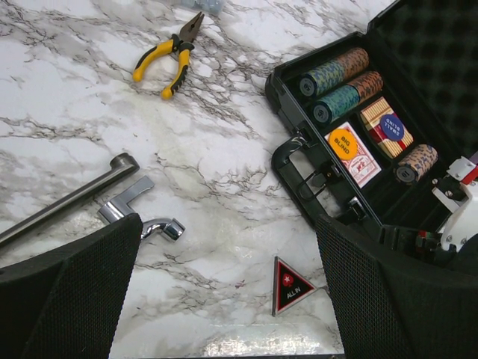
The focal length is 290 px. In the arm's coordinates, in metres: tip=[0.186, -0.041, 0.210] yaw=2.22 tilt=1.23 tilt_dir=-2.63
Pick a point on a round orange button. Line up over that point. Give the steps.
Round orange button: pixel (340, 140)
Going straight down, the gripper lands at: (173, 255)
Offset right in the picture ≈ 0.222 m
Offset up in the picture ≈ 0.165 m
Picture right, in the arm's axes = (cos(yaw), sin(yaw)) = (cos(2.22), sin(2.22)) = (-0.605, 0.797)
Picture up, in the arm's axes = (-sin(yaw), cos(yaw)) = (-0.797, -0.605)
Move = offset right × picture right + offset up × picture up = 0.222 × (-0.605, 0.797) + 0.165 × (-0.797, -0.605) = (-0.266, 0.077) m
New position = tip + move = (0.186, -0.041) + (-0.266, 0.077) = (-0.080, 0.036) m
Length of the move = √((-0.266)² + 0.077²) = 0.277 m
Already lined up (within 0.02 m)? 0.277 ≥ 0.02, so no
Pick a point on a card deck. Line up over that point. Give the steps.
Card deck: pixel (362, 161)
Going straight down, the gripper lands at: (173, 255)
Offset right in the picture ≈ 0.263 m
Offset up in the picture ≈ 0.140 m
Picture right, in the arm's axes = (cos(yaw), sin(yaw)) = (cos(2.22), sin(2.22)) = (-0.605, 0.797)
Picture up, in the arm's axes = (-sin(yaw), cos(yaw)) = (-0.797, -0.605)
Move = offset right × picture right + offset up × picture up = 0.263 × (-0.605, 0.797) + 0.140 × (-0.797, -0.605) = (-0.271, 0.125) m
New position = tip + move = (0.186, -0.041) + (-0.271, 0.125) = (-0.085, 0.084) m
Length of the move = √((-0.271)² + 0.125²) = 0.298 m
Already lined up (within 0.02 m)? 0.298 ≥ 0.02, so no
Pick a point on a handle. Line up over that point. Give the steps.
Handle: pixel (290, 178)
Going straight down, the gripper lands at: (173, 255)
Offset right in the picture ≈ 0.144 m
Offset up in the picture ≈ 0.102 m
Picture right, in the arm's axes = (cos(yaw), sin(yaw)) = (cos(2.22), sin(2.22)) = (-0.605, 0.797)
Picture up, in the arm's axes = (-sin(yaw), cos(yaw)) = (-0.797, -0.605)
Move = offset right × picture right + offset up × picture up = 0.144 × (-0.605, 0.797) + 0.102 × (-0.797, -0.605) = (-0.168, 0.053) m
New position = tip + move = (0.186, -0.041) + (-0.168, 0.053) = (0.018, 0.012) m
Length of the move = √((-0.168)² + 0.053²) = 0.176 m
Already lined up (within 0.02 m)? 0.176 ≥ 0.02, so no
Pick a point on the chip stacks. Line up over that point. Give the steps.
Chip stacks: pixel (336, 75)
Going straight down, the gripper lands at: (173, 255)
Offset right in the picture ≈ 0.217 m
Offset up in the picture ≈ 0.266 m
Picture right, in the arm's axes = (cos(yaw), sin(yaw)) = (cos(2.22), sin(2.22)) = (-0.605, 0.797)
Picture up, in the arm's axes = (-sin(yaw), cos(yaw)) = (-0.797, -0.605)
Move = offset right × picture right + offset up × picture up = 0.217 × (-0.605, 0.797) + 0.266 × (-0.797, -0.605) = (-0.343, 0.012) m
New position = tip + move = (0.186, -0.041) + (-0.343, 0.012) = (-0.157, -0.029) m
Length of the move = √((-0.343)² + 0.012²) = 0.343 m
Already lined up (within 0.02 m)? 0.343 ≥ 0.02, so no
